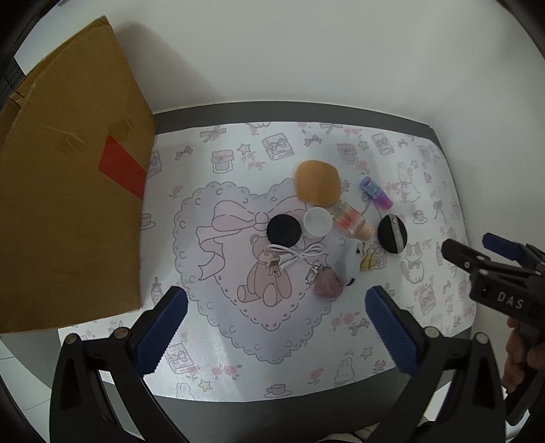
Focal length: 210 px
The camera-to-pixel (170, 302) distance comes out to 92 mm.
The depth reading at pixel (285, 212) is 258 mm.
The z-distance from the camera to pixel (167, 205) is 247 mm.
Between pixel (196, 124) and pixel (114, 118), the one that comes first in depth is pixel (114, 118).
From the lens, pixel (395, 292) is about 244 mm away.
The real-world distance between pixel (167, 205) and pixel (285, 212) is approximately 152 mm.
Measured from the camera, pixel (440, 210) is 284 mm away.
